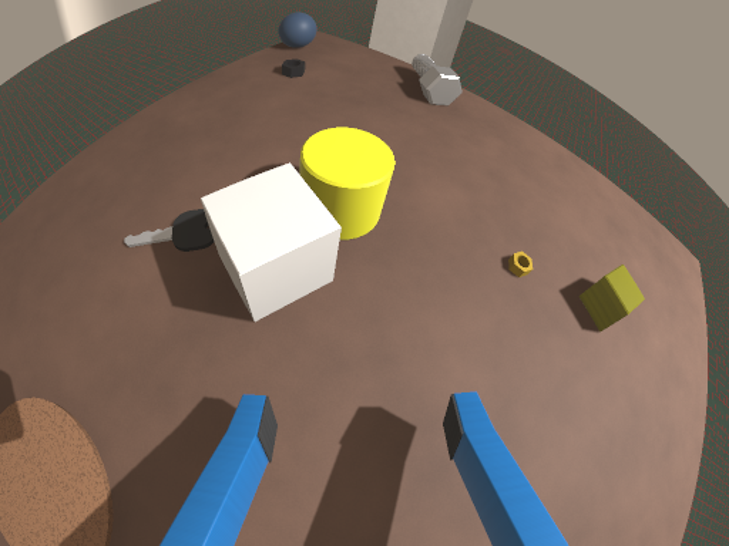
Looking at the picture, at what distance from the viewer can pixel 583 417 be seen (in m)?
0.145

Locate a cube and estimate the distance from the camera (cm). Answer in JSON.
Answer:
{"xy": [274, 238], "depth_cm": 12.1}

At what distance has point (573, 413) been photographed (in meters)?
0.146

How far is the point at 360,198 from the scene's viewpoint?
0.151 m

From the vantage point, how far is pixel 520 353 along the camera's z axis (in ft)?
0.523

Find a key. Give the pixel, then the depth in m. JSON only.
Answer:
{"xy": [180, 233], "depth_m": 0.161}

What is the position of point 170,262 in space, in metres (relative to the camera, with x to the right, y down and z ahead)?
(-0.099, -0.005, 0.155)

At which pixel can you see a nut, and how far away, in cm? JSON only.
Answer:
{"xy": [523, 260], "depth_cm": 18.8}

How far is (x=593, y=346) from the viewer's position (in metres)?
0.168

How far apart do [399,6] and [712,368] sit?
2918 mm

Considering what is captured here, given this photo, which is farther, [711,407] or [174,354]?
[711,407]

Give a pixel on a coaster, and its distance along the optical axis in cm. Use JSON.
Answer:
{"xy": [57, 472], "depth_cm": 8.7}

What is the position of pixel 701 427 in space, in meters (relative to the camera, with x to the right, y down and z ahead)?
(0.254, 0.116, 0.146)

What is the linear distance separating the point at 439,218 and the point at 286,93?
0.539ft

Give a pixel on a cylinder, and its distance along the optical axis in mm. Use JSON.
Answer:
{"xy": [348, 177], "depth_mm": 146}

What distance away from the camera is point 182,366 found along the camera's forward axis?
0.429ft

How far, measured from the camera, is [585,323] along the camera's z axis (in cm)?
17.6

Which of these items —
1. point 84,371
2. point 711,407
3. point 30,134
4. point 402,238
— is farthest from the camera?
point 30,134

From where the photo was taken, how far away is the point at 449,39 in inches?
71.43

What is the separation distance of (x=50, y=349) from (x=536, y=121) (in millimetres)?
2652

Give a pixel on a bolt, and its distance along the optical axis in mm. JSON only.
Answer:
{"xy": [436, 81], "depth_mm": 246}

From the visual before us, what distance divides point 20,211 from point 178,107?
5.88 inches

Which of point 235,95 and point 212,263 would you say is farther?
point 235,95
